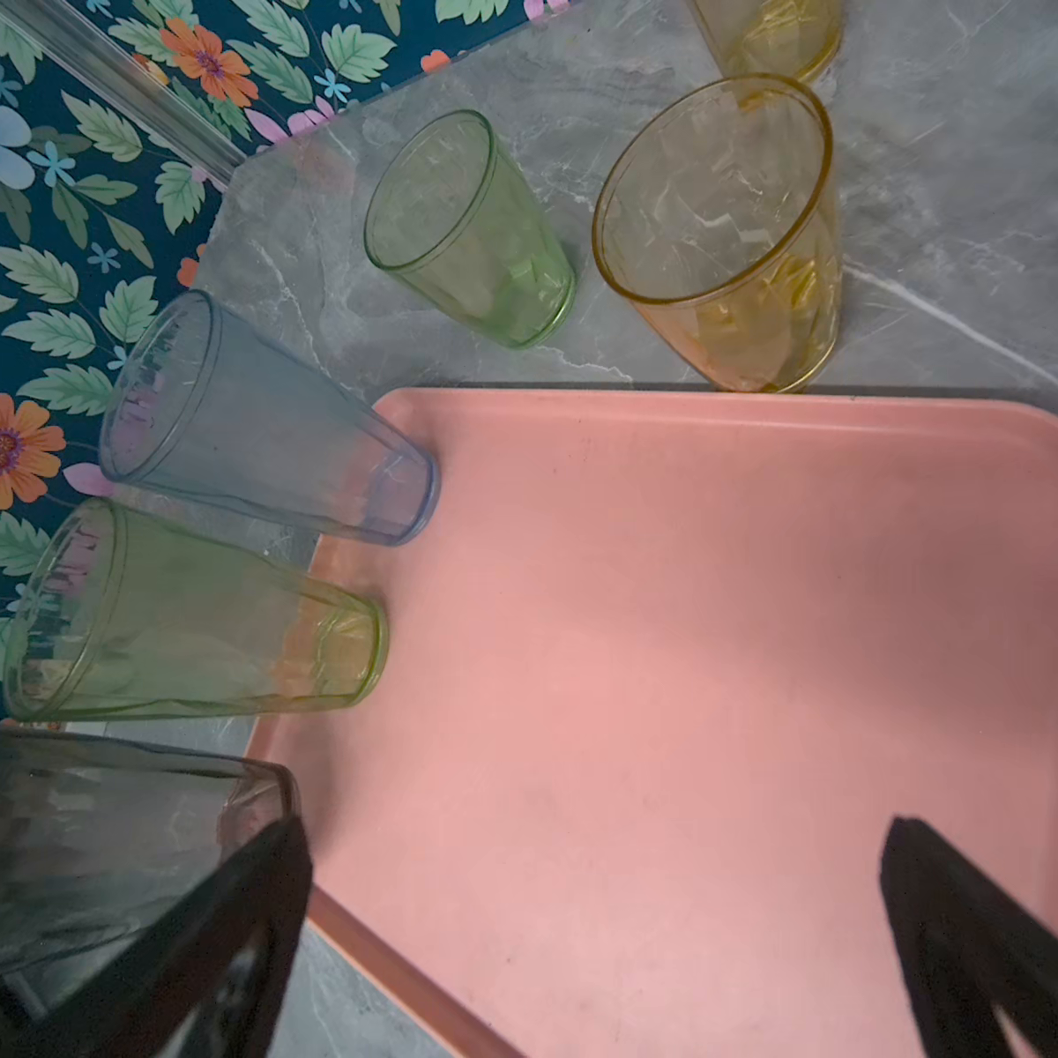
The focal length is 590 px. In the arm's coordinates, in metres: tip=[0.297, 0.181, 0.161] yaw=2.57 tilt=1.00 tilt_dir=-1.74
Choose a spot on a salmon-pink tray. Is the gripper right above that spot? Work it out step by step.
Salmon-pink tray: pixel (748, 619)
Going straight down, the gripper lands at: (799, 815)
Gap right in the picture ≈ -0.008 m
Gap up in the picture ≈ 0.066 m
Picture right, in the arm's axes = (cos(yaw), sin(yaw)) = (cos(2.57), sin(2.57)) = (-0.841, 0.541)
Picture up, in the arm's axes = (-sin(yaw), cos(yaw)) = (-0.541, -0.841)
Move = gap right × picture right + gap up × picture up = -0.008 × (-0.841, 0.541) + 0.066 × (-0.541, -0.841) = (-0.029, -0.060) m
Goal = tip + move = (0.297, 0.181) + (-0.029, -0.060) = (0.268, 0.121) m
Distance to move = √((-0.029)² + (-0.060)²) = 0.067 m
Lined up (within 0.02 m)? 0.067 ≥ 0.02, so no
